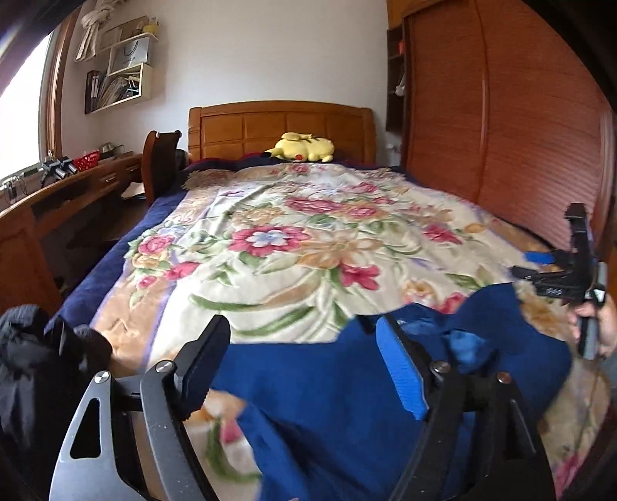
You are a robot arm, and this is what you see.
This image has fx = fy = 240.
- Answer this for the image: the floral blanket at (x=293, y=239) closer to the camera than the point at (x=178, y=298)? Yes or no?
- No
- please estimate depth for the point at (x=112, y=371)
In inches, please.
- Its depth is about 9.1 in.
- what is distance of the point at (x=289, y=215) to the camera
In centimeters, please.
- 77.4 cm or so.
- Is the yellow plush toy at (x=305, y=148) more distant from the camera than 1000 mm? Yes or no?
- Yes
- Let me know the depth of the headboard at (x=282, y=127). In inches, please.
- About 60.5 in from the camera.
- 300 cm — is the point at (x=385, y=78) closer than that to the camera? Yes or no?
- Yes
